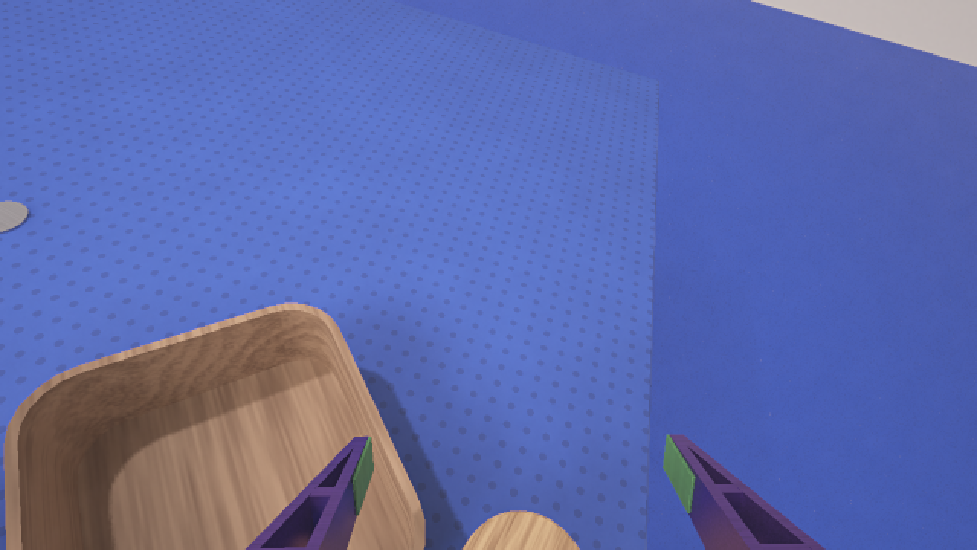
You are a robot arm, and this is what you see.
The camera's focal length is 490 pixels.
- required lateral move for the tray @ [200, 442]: left
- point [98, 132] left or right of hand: left
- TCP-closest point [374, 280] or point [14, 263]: point [374, 280]
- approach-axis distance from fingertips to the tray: 60 mm
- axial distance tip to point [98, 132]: 222 mm
